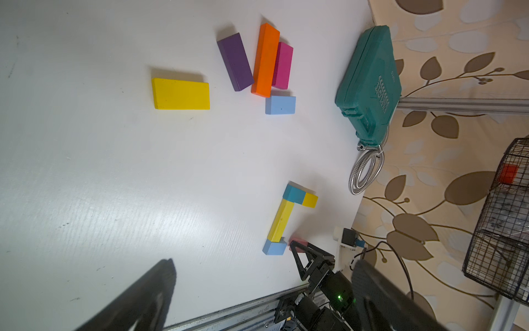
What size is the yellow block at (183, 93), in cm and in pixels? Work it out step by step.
Real size ≈ 6.0 cm
Edges: (153, 93), (209, 93)
Apparent size = 209 - 153 = 56 px
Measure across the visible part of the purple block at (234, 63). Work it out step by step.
Real size ≈ 3.1 cm
Edges: (225, 66), (247, 59)
Apparent size = √((247 - 225)² + (66 - 59)²) = 23 px
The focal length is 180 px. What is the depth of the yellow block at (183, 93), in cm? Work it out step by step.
Distance = focal length · real size / apparent size = 180 · 6.0 / 56 = 19.3 cm
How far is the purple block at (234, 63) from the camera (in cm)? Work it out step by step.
Distance = focal length · real size / apparent size = 180 · 3.1 / 23 = 24.3 cm
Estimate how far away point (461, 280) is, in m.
0.55
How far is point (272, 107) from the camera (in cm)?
29.8
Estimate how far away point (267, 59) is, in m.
0.27
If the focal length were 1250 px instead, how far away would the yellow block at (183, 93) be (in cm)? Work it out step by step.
Distance = focal length · real size / apparent size = 1250 · 6.0 / 56 = 133.9 cm
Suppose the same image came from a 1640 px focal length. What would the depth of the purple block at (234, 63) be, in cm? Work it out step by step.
Distance = focal length · real size / apparent size = 1640 · 3.1 / 23 = 221.0 cm
